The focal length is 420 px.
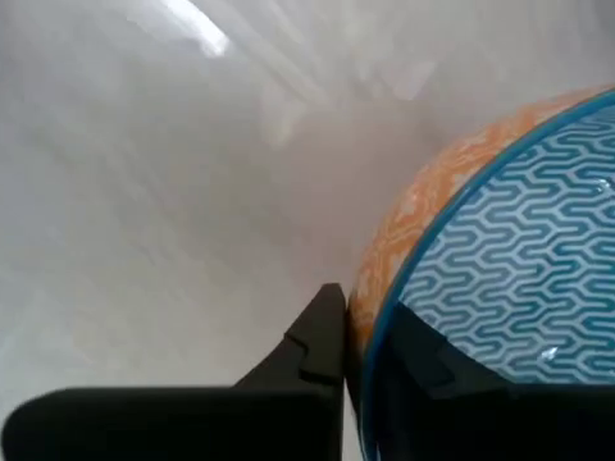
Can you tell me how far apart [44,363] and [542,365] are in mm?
163

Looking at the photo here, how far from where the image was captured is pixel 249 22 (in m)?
0.134

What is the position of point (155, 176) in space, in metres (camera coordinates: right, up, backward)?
(-0.051, 0.018, -0.139)

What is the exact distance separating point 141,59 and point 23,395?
124mm

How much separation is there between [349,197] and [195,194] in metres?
0.057

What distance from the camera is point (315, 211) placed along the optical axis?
157 millimetres

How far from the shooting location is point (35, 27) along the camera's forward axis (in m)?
0.120

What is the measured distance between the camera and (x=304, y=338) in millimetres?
73

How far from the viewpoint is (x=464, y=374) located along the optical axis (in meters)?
0.062

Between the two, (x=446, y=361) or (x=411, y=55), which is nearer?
(x=446, y=361)

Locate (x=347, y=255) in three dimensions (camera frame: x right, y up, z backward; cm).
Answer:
(1.6, -1.0, -16.5)

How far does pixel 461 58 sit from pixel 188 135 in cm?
10.5

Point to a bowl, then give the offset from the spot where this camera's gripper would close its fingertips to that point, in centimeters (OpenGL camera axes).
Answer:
(568, 231), offset (6.2, 1.9, -0.7)

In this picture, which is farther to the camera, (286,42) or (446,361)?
(286,42)

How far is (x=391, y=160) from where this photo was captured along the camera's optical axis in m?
0.160

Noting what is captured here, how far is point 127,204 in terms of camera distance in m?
0.139

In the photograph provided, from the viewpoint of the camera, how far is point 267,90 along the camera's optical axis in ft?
0.463

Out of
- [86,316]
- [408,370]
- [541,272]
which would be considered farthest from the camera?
[86,316]
